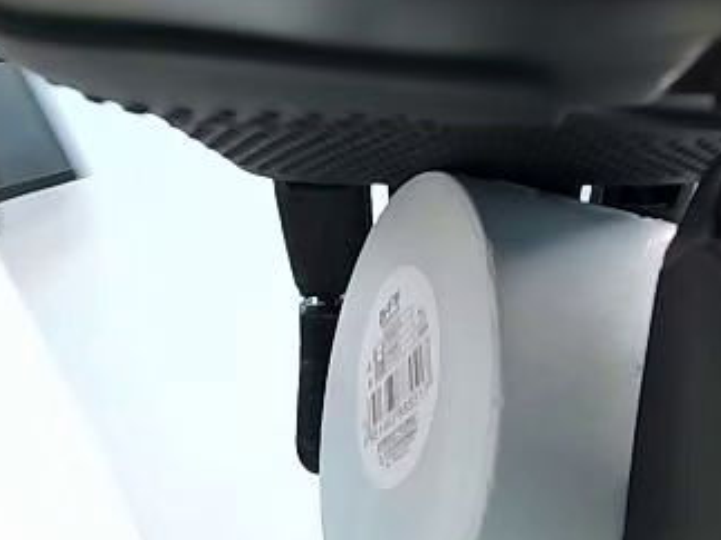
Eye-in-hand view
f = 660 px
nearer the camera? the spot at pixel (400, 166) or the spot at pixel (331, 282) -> the spot at pixel (400, 166)
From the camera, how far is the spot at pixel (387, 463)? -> 3.3 inches
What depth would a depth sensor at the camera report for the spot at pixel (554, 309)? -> 2.7 inches
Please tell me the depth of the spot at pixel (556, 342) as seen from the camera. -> 2.6 inches
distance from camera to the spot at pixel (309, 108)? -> 2.3 inches
